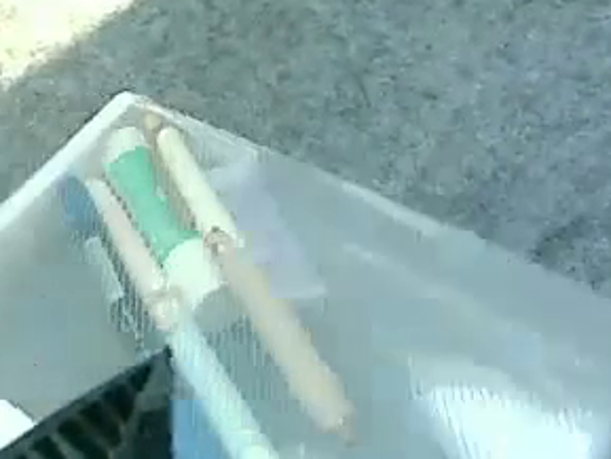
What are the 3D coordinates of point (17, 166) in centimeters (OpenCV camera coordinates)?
(-10.6, -2.4, 34.6)

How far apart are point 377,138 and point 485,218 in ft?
0.155

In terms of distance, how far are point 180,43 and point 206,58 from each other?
0.48 inches

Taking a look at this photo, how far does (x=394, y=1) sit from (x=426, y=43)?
0.022 metres

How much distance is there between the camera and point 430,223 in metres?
0.334

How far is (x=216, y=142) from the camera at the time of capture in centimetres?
34.5

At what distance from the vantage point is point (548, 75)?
354mm

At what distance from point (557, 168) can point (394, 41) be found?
0.247ft

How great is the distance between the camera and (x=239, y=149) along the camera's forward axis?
13.59 inches

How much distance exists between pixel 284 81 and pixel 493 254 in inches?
3.88

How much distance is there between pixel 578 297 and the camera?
0.324 m

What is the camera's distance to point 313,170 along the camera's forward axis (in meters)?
0.342

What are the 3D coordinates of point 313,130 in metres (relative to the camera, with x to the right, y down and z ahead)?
(0.003, -0.036, 0.349)

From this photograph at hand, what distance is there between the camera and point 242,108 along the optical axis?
0.352 meters

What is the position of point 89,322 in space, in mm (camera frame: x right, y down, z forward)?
(-74, 32, 323)

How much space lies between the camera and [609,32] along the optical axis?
1.181ft

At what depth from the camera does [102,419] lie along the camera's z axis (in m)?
0.116
